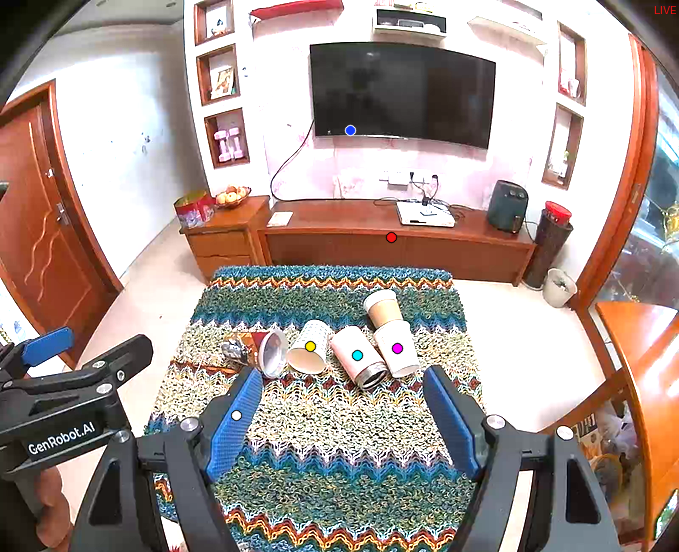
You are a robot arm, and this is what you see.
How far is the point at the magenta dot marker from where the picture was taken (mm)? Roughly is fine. 436 mm.
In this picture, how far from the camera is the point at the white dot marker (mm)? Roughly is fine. 85 mm.
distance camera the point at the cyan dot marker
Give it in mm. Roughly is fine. 430 mm.
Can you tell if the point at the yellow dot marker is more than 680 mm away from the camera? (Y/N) N.
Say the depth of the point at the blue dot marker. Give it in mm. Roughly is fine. 1280 mm.
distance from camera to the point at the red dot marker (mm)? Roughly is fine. 1389 mm.
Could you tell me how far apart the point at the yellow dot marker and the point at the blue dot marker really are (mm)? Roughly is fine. 1350 mm.
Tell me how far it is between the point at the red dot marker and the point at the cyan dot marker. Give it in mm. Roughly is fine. 1077 mm.
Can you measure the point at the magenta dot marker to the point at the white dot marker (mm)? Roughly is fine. 377 mm.
